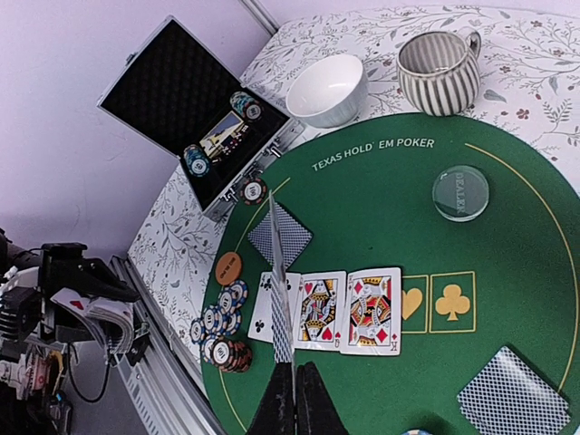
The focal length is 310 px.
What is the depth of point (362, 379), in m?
0.262
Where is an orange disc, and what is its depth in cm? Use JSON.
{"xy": [228, 267], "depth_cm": 42.0}
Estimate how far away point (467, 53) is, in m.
0.259
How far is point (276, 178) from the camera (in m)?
0.435
